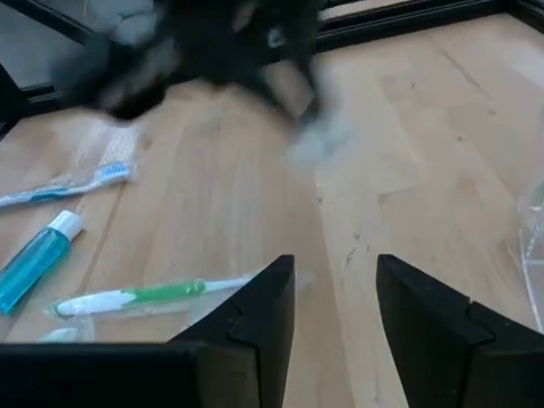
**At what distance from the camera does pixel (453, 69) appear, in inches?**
around 15.7 inches

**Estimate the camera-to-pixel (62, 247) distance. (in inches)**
around 12.6 inches

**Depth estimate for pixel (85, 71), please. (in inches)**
around 6.3 inches

